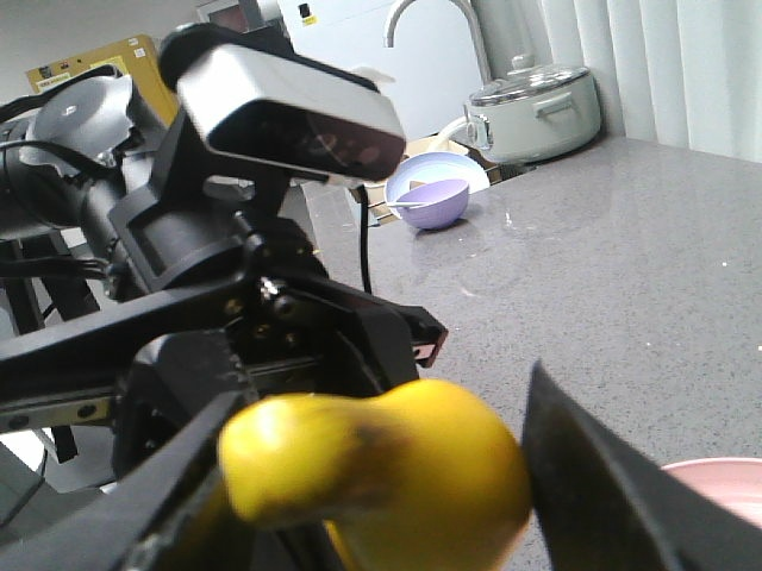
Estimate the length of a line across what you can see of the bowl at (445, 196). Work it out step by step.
True span ≈ 11.8 cm
Opposite edges: (398, 211), (468, 199)
Apparent span = √((468 - 398)² + (211 - 199)²) = 71 px
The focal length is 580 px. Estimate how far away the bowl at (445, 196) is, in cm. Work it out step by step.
Distance = focal length × true span / apparent span = 580 × 11.8 / 71 = 96.4 cm
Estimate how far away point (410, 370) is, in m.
0.188
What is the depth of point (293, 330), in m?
0.191
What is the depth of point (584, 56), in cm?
113.0
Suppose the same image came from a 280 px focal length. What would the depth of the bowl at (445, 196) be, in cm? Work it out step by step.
Distance = focal length × true span / apparent span = 280 × 11.8 / 71 = 46.5 cm
